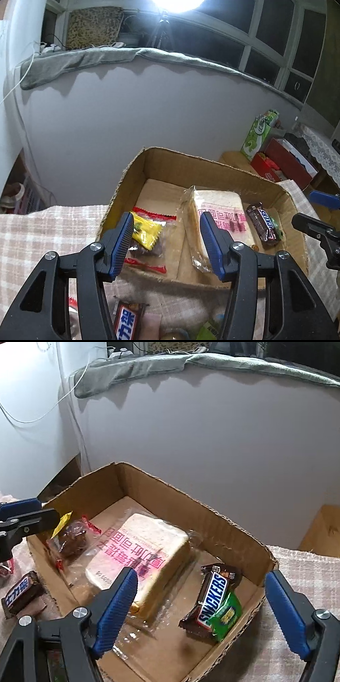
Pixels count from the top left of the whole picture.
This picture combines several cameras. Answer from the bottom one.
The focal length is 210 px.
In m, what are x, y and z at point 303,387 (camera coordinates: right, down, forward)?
(0.340, -0.340, 0.390)

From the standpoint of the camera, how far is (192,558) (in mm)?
234

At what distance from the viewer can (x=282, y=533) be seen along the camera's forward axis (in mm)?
768

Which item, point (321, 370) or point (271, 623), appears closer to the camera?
point (271, 623)

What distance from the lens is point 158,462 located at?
0.706m

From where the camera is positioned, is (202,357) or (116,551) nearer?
(116,551)

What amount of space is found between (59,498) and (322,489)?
0.752 m

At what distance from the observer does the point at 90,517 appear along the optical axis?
0.985 ft

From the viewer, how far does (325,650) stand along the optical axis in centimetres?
4.2

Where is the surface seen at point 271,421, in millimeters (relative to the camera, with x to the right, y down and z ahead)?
(278, -261, 490)

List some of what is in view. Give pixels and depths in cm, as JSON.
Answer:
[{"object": "bagged bread", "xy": [145, 554], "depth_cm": 20.6}]

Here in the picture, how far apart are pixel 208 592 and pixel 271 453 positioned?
1.738ft

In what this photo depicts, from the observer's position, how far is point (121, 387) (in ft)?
1.809

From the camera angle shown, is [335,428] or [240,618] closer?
[240,618]

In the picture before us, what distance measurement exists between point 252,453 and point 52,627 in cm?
63.7

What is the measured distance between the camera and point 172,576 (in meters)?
0.209

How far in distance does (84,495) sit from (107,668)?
0.226 m

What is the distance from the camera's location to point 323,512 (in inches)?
23.47
